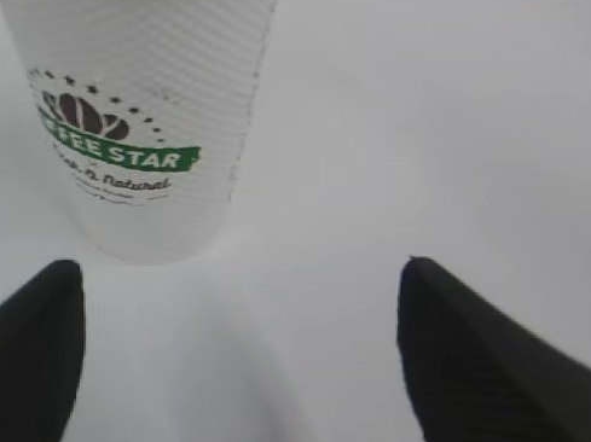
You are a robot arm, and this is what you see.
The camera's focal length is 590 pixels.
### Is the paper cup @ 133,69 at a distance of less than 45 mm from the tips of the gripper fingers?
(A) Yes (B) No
B

